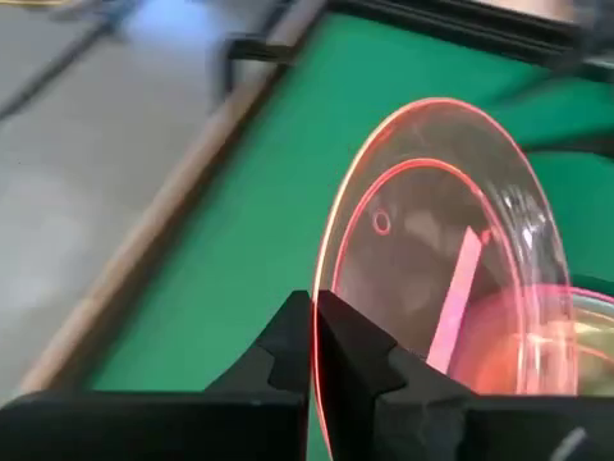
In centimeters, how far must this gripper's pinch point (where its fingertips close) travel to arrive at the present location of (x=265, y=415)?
7.6

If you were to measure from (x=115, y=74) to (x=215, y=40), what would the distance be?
45.6cm

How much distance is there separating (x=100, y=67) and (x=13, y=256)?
35.62 inches

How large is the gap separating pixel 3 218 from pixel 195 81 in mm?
866

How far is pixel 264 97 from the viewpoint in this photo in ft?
1.387

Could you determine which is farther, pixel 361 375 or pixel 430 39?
pixel 430 39

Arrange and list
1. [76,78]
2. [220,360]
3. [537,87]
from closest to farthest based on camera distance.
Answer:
[220,360]
[537,87]
[76,78]

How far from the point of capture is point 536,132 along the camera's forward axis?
42.5 centimetres

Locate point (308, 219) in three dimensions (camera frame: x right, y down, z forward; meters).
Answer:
(0.001, -0.009, 0.346)

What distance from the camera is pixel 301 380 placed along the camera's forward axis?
6.0cm

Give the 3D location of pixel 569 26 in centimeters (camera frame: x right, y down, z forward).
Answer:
(30.2, -23.6, 50.6)

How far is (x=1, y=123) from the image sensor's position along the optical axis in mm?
1447

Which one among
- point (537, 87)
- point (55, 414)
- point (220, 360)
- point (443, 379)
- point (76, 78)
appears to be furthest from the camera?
point (76, 78)

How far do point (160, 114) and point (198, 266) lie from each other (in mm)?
1384

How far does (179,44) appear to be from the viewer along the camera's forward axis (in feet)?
5.790

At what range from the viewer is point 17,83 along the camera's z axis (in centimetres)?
157.3

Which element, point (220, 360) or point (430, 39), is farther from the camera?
point (430, 39)

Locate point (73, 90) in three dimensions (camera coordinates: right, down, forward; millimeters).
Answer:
(-932, -560, 1572)

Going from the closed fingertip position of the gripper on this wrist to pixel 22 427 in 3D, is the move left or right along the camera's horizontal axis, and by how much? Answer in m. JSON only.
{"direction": "left", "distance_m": 0.024}

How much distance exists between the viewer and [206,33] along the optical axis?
1.811 metres

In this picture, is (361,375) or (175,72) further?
(175,72)

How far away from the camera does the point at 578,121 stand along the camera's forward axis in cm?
43.9

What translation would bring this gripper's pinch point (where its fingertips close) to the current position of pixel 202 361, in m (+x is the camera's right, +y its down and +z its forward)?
(-0.071, 0.069, 0.164)

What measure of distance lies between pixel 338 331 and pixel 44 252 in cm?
136.9

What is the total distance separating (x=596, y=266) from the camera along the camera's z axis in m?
0.346

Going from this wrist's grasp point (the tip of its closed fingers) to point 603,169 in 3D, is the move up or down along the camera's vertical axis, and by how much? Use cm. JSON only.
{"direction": "up", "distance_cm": 7.6}

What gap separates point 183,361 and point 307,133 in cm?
23.6
